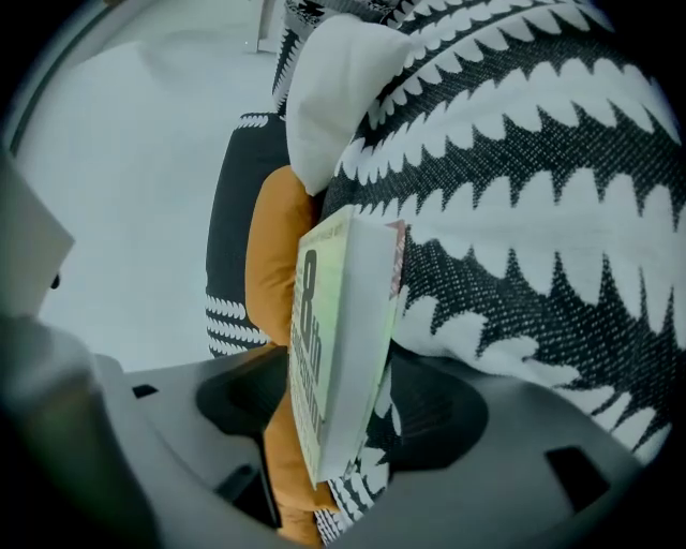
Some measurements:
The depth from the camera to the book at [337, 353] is 7.5cm.
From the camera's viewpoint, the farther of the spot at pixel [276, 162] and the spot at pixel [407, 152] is the spot at pixel [276, 162].
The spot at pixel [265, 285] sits 26.7cm from the camera.
